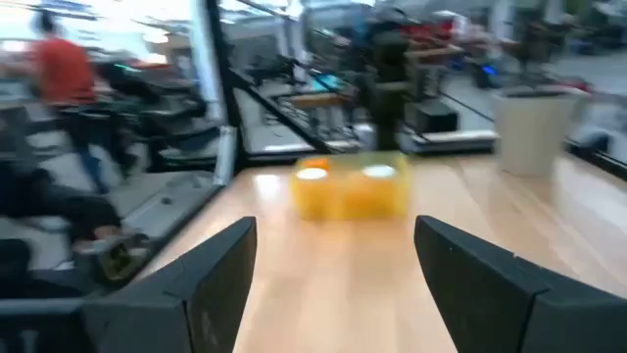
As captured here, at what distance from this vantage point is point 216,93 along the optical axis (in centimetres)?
73.3

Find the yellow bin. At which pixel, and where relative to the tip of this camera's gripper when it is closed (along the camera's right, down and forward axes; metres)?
(350, 192), offset (0.046, 0.005, 0.374)

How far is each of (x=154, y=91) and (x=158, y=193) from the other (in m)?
0.278

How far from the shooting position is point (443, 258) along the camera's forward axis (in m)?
0.088

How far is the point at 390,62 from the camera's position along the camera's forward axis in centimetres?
55.0

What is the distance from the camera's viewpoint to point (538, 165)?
556 mm

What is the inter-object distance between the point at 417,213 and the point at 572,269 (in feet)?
0.648

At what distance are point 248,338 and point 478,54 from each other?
5.287 m

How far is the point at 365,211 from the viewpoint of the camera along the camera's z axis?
49.1 cm

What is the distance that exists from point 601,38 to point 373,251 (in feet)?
19.345

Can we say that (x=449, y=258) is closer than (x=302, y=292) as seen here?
Yes

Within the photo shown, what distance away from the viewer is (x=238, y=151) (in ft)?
2.565

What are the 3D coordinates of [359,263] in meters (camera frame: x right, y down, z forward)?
(0.057, 0.106, 0.393)

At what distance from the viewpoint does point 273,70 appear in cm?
250.3

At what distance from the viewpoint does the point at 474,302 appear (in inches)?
2.95

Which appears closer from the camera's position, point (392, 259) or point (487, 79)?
point (392, 259)

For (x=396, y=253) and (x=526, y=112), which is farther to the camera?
(x=526, y=112)

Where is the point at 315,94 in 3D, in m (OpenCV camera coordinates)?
(0.023, -0.551, 2.137)
